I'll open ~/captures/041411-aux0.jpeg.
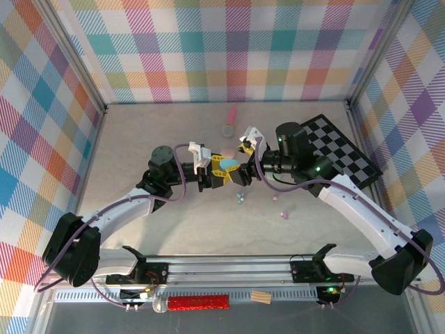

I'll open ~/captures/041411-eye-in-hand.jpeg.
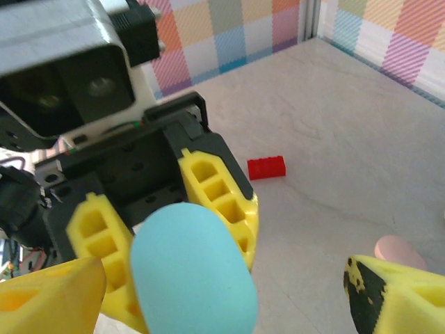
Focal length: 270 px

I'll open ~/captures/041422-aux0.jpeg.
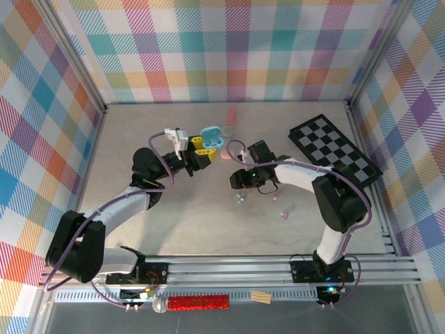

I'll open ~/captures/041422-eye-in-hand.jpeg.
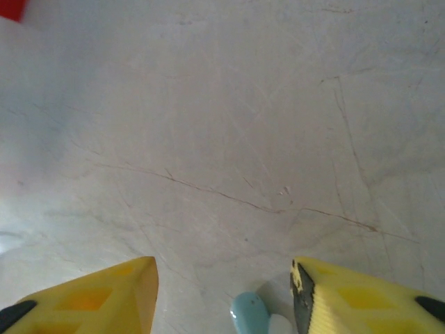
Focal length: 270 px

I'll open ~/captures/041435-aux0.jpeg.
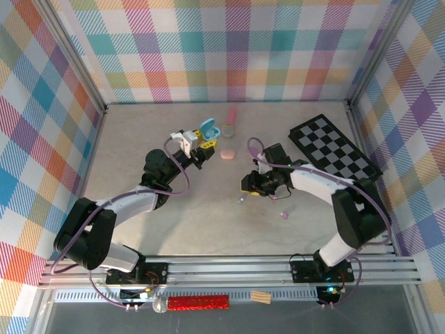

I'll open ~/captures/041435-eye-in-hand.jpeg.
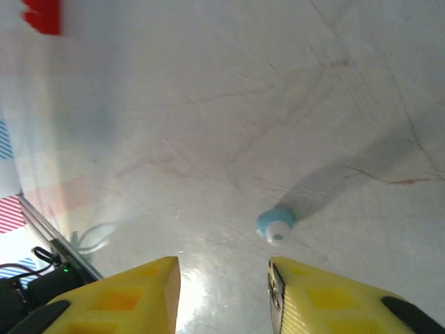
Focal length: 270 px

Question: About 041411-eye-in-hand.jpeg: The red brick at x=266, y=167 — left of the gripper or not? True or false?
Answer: False.

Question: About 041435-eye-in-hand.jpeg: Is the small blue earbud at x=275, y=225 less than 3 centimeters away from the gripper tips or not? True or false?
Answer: False.

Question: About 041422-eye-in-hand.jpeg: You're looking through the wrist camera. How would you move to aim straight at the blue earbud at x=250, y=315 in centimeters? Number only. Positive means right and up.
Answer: (1.2, -3.4)

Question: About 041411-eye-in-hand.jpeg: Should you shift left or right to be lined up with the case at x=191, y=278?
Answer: left

